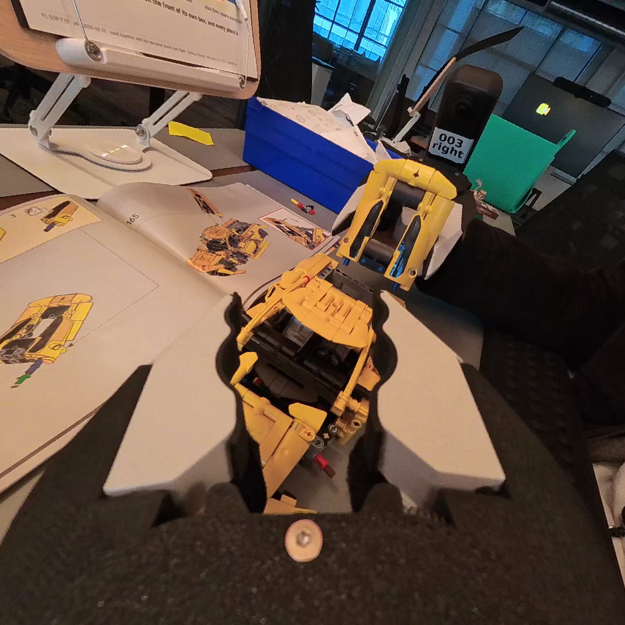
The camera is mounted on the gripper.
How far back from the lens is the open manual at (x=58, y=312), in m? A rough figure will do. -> 0.22
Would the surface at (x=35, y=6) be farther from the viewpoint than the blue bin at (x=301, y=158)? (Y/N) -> N
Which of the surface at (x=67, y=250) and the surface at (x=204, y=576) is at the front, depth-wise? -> surface at (x=204, y=576)
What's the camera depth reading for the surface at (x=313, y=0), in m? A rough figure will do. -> 1.37
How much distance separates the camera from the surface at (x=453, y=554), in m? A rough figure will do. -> 0.05
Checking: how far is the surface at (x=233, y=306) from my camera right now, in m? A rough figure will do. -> 0.12
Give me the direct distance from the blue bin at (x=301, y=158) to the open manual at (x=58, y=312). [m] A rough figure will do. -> 0.46
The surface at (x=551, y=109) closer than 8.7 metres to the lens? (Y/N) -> Y
